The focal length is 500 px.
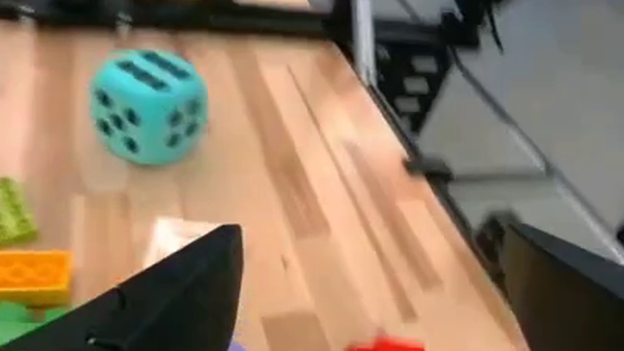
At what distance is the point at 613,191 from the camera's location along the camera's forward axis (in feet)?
7.086

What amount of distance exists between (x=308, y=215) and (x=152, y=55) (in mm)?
213

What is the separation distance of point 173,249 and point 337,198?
0.182 m

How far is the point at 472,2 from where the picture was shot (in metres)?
0.812

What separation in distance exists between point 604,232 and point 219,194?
1908 millimetres

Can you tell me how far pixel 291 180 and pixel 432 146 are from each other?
167.0 cm

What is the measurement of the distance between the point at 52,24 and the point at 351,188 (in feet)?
1.376

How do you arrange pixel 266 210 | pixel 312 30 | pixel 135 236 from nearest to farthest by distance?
pixel 135 236
pixel 266 210
pixel 312 30

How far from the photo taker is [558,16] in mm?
3826

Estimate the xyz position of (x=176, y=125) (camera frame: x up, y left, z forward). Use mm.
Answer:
(46, 124, 464)

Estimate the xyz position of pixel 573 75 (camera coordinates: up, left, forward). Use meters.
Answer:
(0.623, -1.630, 3.029)

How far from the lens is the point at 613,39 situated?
12.245 ft

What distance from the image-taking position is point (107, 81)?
17.49 inches

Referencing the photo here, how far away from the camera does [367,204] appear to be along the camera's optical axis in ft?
1.711

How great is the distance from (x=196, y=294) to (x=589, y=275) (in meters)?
0.062

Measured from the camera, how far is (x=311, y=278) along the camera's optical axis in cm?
43.6

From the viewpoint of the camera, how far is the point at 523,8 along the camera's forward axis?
3.739 metres

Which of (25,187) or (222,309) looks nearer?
(222,309)

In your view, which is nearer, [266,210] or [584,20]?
[266,210]

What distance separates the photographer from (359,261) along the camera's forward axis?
1.515ft

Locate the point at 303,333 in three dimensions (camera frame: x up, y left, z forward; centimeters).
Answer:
(-12.3, 0.6, 39.6)

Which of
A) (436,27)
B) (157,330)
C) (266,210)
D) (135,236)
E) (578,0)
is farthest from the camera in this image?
(578,0)

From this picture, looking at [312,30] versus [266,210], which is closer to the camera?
[266,210]
